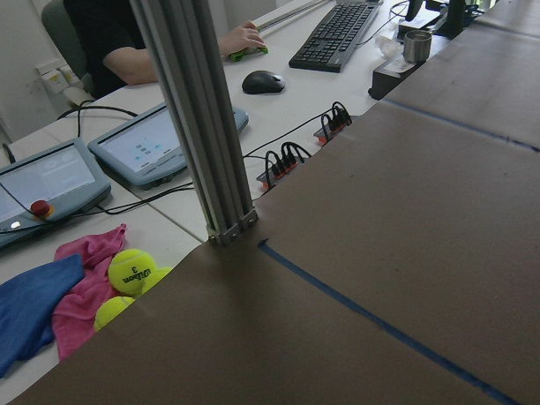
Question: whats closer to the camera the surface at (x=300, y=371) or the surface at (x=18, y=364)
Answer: The surface at (x=300, y=371) is closer.

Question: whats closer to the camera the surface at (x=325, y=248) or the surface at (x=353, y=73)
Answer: The surface at (x=325, y=248) is closer.

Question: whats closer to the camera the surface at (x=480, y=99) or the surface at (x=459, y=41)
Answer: The surface at (x=480, y=99) is closer.

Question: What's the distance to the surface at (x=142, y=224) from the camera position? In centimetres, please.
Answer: Around 72.7 centimeters.

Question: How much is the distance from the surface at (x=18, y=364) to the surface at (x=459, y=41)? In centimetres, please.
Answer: Roughly 104.5 centimeters in a straight line.

